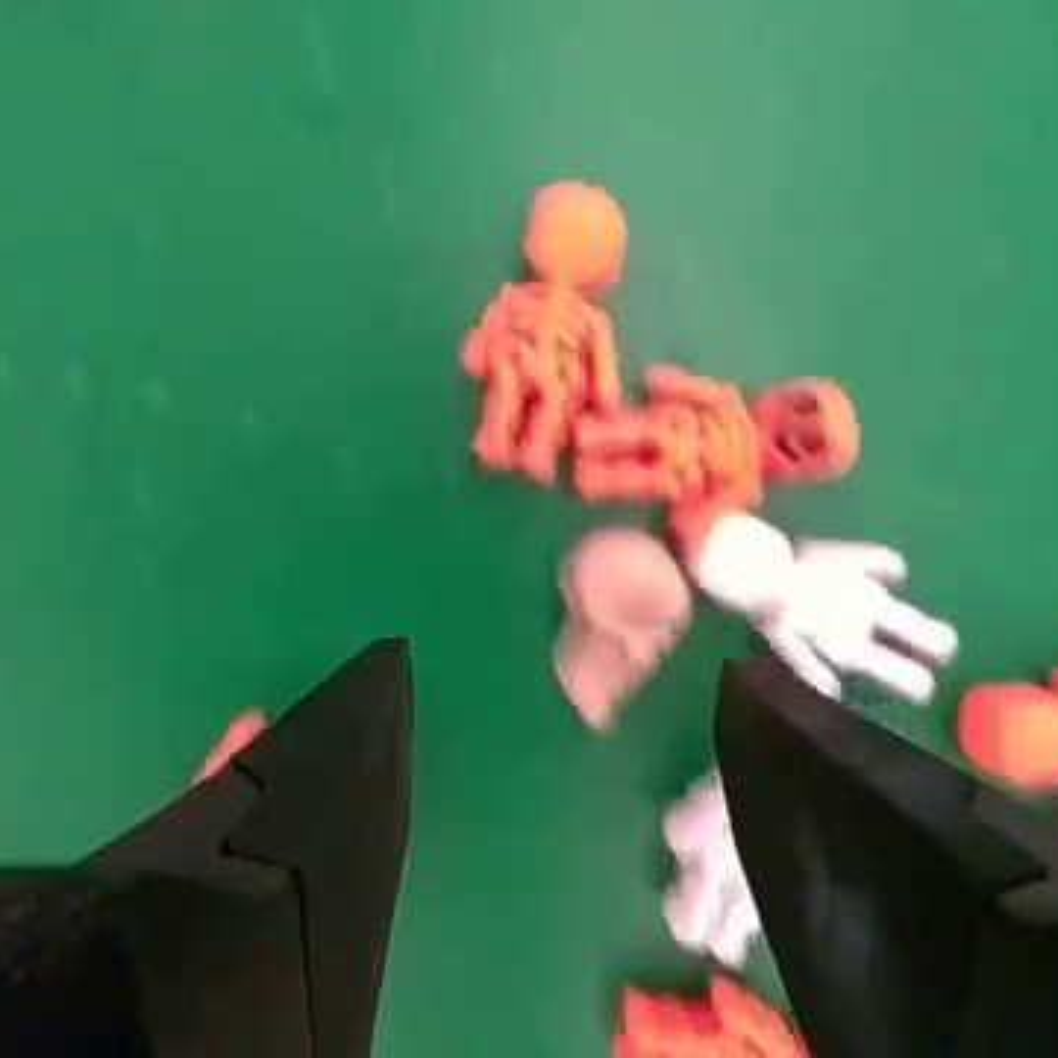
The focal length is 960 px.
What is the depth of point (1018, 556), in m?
0.131
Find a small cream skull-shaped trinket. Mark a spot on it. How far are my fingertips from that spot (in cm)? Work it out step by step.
Where the fingertips would meet: pixel (586, 694), depth ≈ 10.9 cm
Small cream skull-shaped trinket: pixel (621, 577), depth ≈ 12.4 cm
Ahead = object depth − fingertip depth = 12.4 − 10.9 = 1.5 cm
Right of the fingertips ≈ 0.6 cm
Down from the fingertips ≈ -1.3 cm
Distance = √(ahead² + right² + down²) = √(1.5² + 0.6² + (-1.3)²) = 2.1 cm
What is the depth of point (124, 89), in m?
0.125
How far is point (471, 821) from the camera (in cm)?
13.3
